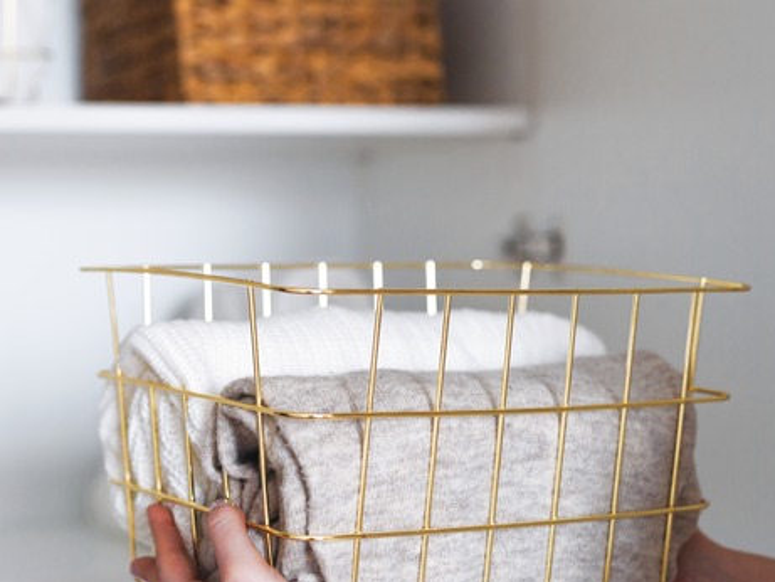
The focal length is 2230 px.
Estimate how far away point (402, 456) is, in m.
0.94
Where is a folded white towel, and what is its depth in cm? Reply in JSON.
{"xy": [291, 357], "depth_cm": 98.9}
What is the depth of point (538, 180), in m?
1.40
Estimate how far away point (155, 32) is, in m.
1.45
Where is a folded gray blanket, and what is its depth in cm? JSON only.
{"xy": [459, 495], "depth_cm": 94.7}
